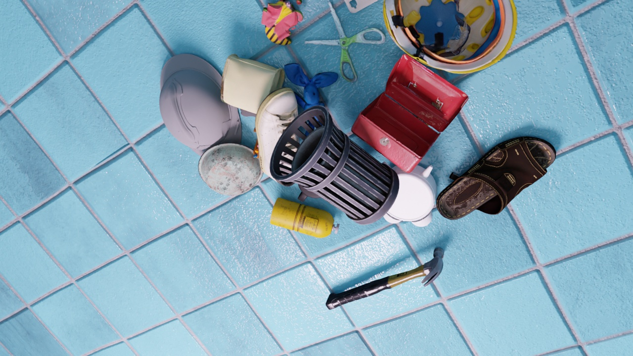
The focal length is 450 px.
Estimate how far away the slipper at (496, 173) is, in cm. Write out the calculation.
Edge pixels: (441, 215), (552, 145)
Real size across the view ≈ 27.8 cm
Size in the image = sqrt((552 - 441)^2 + (215 - 145)^2) = 131 px
Distance = focal length * real size / size in the image = 450 * 27.8 / 131 = 95.5 cm
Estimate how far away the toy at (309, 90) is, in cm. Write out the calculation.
Edge pixels: (285, 75), (338, 75)
Real size across the view ≈ 11.5 cm
Size in the image = 338 - 285 = 53 px
Distance = focal length * real size / size in the image = 450 * 11.5 / 53 = 97.6 cm
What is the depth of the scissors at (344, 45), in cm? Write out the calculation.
Edge pixels: (328, 5), (385, 39)
Real size across the view ≈ 14.0 cm
Size in the image = sqrt((385 - 328)^2 + (39 - 5)^2) = 66 px
Distance = focal length * real size / size in the image = 450 * 14.0 / 66 = 95.5 cm
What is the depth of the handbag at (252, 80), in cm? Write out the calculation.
Edge pixels: (223, 69), (281, 87)
Real size across the view ≈ 13.4 cm
Size in the image = sqrt((281 - 223)^2 + (87 - 69)^2) = 61 px
Distance = focal length * real size / size in the image = 450 * 13.4 / 61 = 98.9 cm
